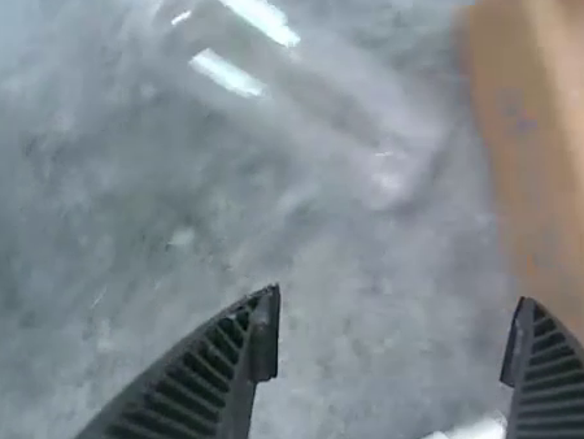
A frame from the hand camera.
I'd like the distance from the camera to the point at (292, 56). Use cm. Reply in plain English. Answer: The point at (292, 56) sits 23.0 cm from the camera.
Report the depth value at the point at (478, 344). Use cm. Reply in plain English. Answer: The camera sees the point at (478, 344) at a depth of 23.4 cm.
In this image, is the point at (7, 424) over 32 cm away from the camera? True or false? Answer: False.
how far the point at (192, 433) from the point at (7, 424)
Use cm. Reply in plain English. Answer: The segment joining the point at (192, 433) and the point at (7, 424) has a length of 13.7 cm.
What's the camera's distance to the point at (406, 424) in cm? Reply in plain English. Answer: Measured from the camera, the point at (406, 424) is 22.6 cm away.
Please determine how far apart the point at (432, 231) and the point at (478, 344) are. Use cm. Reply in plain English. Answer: The distance from the point at (432, 231) to the point at (478, 344) is 5.0 cm.
